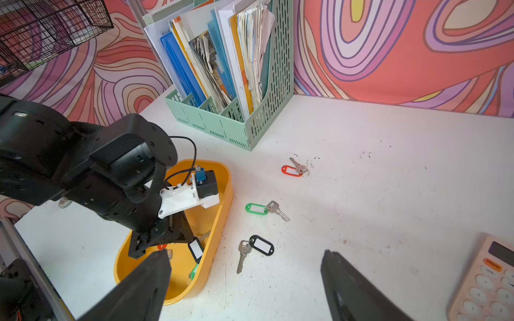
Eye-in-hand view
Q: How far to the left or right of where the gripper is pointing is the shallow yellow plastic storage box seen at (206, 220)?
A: 0.094 meters left
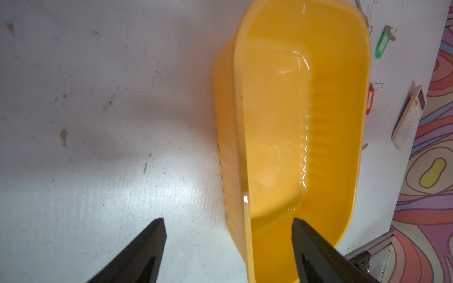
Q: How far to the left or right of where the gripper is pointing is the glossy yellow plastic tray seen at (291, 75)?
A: 0.079 meters right
